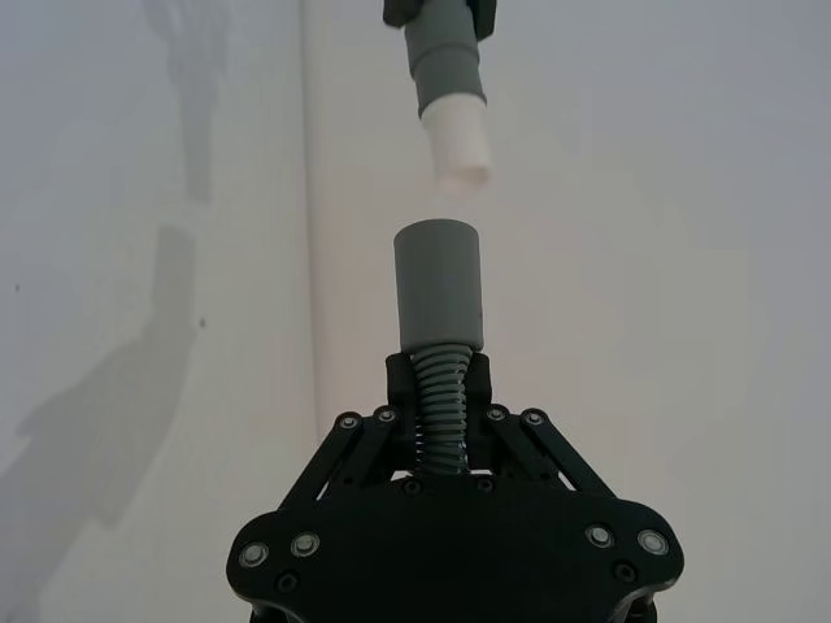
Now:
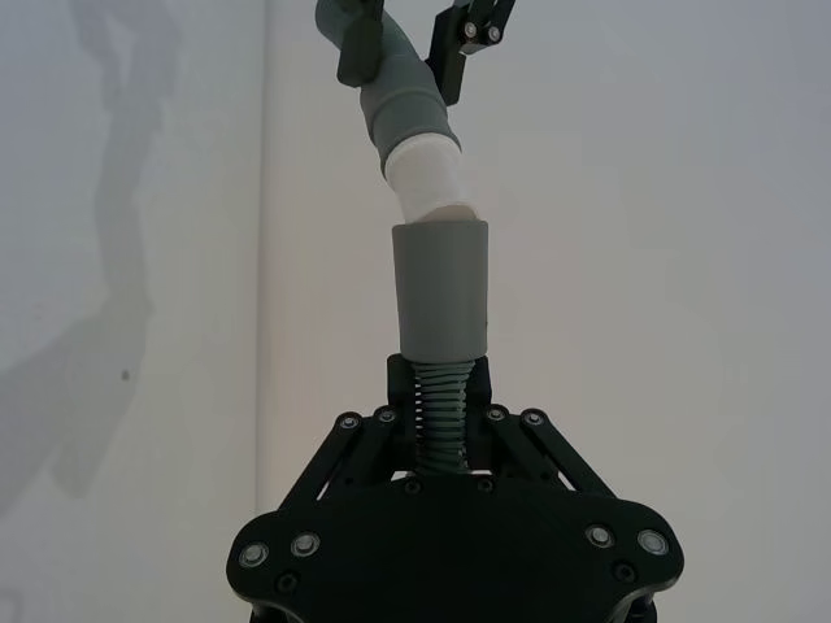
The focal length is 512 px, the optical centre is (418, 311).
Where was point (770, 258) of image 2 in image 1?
[811, 198]
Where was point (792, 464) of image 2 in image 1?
out of view
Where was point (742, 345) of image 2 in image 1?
[785, 287]
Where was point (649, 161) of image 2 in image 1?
[680, 110]
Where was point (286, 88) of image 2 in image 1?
[323, 68]
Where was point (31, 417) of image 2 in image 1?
[134, 349]
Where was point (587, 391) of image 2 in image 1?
[629, 340]
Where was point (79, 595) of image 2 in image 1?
[182, 508]
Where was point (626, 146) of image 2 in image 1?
[655, 97]
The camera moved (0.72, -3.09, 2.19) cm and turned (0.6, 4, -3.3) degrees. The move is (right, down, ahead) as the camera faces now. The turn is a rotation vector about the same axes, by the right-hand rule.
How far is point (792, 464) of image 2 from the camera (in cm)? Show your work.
Same point in image 1: out of view, so can't triangulate
Depth ~ 47.1 cm
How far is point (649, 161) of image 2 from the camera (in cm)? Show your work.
Same point in image 1: (680, 110)
Lens distortion: small
With the camera's turn undone = (680, 110) rotated by (-0.6, -4, 3.3) degrees = (646, 136)
Shift in y = 136 - 161 = -25 px
Pixels from centre = 136 - 311 = -175 px
Depth = (focal length * move down - pixels from centre * move ahead) / shift = (512 * (-3.09) - (-175) * 2.19) / (-25) = (-1582.08 - (-383.25)) / (-25) = -1198.83 / (-25) = 48.0 cm
